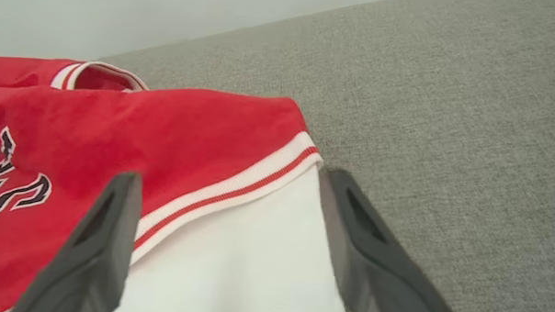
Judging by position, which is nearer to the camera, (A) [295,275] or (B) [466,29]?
(A) [295,275]

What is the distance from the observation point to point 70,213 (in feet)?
0.675

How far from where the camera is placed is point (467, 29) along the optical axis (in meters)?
0.279

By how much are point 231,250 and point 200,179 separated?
36 millimetres

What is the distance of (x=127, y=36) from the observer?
0.540 meters

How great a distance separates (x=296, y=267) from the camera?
0.559 ft

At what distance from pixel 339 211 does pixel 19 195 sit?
0.187 metres

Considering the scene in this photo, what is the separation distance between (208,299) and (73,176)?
0.304ft

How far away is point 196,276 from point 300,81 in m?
0.140

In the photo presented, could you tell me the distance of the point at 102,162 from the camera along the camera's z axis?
0.665ft

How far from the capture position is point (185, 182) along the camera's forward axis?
0.197 meters

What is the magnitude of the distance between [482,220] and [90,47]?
51.7 centimetres

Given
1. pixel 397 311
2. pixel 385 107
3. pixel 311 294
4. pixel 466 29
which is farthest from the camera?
pixel 466 29

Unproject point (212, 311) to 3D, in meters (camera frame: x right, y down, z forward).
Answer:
(-0.024, 0.057, 0.166)

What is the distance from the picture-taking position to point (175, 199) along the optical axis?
0.628ft

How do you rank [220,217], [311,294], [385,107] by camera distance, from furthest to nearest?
[385,107] → [220,217] → [311,294]

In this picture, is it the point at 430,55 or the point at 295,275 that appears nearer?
the point at 295,275

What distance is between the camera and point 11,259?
18.7 cm

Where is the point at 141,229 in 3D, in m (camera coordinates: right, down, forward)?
(-0.056, 0.031, 0.183)

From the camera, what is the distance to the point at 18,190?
0.220 m

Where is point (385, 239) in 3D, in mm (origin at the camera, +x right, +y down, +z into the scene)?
(20, 16, 88)

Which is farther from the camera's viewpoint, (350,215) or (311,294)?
(311,294)

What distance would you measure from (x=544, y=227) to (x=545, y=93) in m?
0.080
